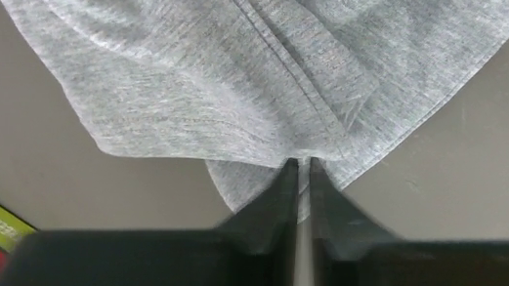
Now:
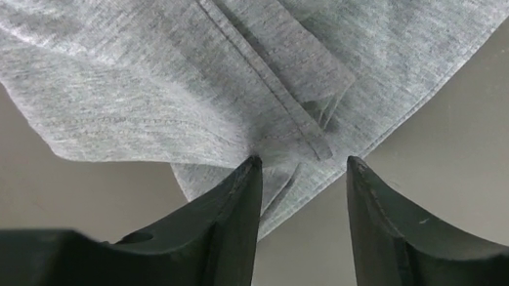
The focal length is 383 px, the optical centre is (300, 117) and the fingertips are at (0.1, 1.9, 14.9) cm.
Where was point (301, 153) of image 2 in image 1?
[327, 151]
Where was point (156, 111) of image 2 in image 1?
[196, 112]
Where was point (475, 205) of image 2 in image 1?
[485, 202]
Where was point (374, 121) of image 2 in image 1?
[394, 123]
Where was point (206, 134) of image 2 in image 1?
[241, 133]
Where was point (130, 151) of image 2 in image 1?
[169, 148]
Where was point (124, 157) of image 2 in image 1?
[164, 153]
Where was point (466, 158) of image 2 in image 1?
[478, 158]
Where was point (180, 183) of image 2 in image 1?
[213, 179]
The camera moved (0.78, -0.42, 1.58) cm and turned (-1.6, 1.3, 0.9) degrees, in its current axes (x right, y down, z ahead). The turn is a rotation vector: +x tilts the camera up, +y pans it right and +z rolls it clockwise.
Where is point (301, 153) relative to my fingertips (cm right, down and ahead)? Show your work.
Same point in image 1: (327, 151)
Lens distortion: small
Corrected for the turn = (327, 151) rotated by (1.6, -1.3, -0.9) degrees = (319, 140)
Shift in x = 319 − 301 = 18 px
Pixels from centre = 319 − 300 = 19 px
Depth = (focal length × move right − pixels from centre × move ahead) ÷ shift = (383 × 0.78 − 19 × 1.58) ÷ 18 = (298.74 − 30.02) ÷ 18 = 268.72 ÷ 18 = 14.9 cm
Right of the camera = (x − centre x) × depth ÷ focal length = (301 − 300) × 14.9 ÷ 383 = 0.0 cm
Down from the camera = (y − centre y) × depth ÷ focal length = (153 − 117) × 14.9 ÷ 383 = 1.4 cm
From the fingertips = (right, down, depth) − fingertips = (0.0, 1.4, 14.9) − (0.1, 1.9, 14.9) = (-0.1, -0.5, 0.0) cm
Between the fingers? yes
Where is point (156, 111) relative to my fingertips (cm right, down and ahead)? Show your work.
Same point in image 1: (196, 112)
Lens distortion: small
Corrected for the turn = (196, 112) rotated by (1.6, -1.3, -0.9) degrees = (186, 103)
Shift in x = 186 − 156 = 30 px
Pixels from centre = 186 − 300 = -114 px
Depth = (focal length × move right − pixels from centre × move ahead) ÷ shift = (383 × 0.78 − (-114) × 1.58) ÷ 30 = (298.74 − (-180.12)) ÷ 30 = 478.86 ÷ 30 = 16.0 cm
Right of the camera = (x − centre x) × depth ÷ focal length = (156 − 300) × 16.0 ÷ 383 = -6.0 cm
Down from the camera = (y − centre y) × depth ÷ focal length = (111 − 117) × 16.0 ÷ 383 = -0.3 cm
From the fingertips = (right, down, depth) − fingertips = (-6.0, -0.3, 16.0) − (0.1, 1.9, 14.9) = (-6.1, -2.2, 1.1) cm
Between the fingers? no
